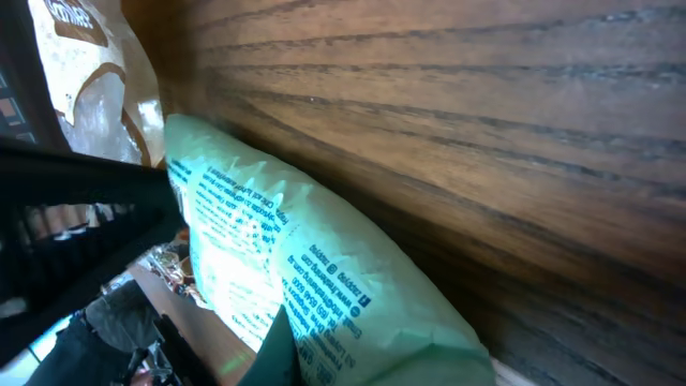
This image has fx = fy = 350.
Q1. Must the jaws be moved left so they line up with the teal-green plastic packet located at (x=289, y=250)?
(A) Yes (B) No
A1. (A) Yes

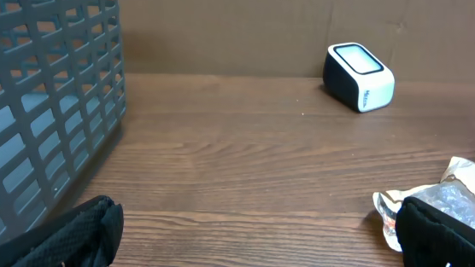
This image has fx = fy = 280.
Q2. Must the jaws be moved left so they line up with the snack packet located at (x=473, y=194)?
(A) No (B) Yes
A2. (A) No

